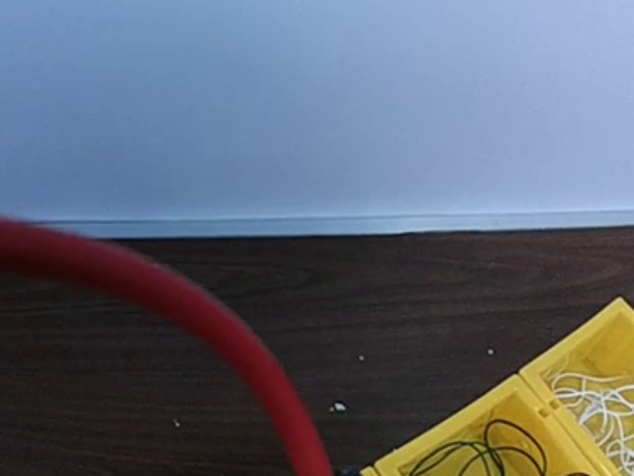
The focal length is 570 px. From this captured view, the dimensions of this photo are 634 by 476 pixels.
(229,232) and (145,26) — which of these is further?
(229,232)

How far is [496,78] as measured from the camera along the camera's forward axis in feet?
1.483

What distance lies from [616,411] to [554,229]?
21.3 cm

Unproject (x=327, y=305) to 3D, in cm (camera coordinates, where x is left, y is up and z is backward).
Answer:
(-0.9, -5.9, -49.2)

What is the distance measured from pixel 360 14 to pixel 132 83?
195 millimetres

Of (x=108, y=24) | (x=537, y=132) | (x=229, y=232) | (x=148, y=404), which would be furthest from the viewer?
(x=229, y=232)

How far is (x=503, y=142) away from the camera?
50.7cm

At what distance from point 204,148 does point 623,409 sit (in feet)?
1.400

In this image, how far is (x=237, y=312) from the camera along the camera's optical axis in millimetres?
486

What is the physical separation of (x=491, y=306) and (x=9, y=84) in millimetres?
471

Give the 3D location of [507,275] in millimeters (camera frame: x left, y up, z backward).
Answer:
(-180, -36, -516)

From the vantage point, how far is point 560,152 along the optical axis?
0.517 meters

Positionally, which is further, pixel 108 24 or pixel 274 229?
pixel 274 229

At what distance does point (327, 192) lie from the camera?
54.5 centimetres

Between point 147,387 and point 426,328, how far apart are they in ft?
0.785

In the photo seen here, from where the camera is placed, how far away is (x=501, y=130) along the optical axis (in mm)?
494

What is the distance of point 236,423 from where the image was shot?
42.0cm

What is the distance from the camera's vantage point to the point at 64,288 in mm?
495

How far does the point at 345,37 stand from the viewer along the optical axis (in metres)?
0.419

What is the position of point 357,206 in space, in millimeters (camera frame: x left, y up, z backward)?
(-40, 32, -562)

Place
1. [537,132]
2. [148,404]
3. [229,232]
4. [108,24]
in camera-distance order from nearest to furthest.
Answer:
1. [108,24]
2. [148,404]
3. [537,132]
4. [229,232]

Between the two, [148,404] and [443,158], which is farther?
[443,158]

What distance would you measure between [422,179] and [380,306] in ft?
0.440
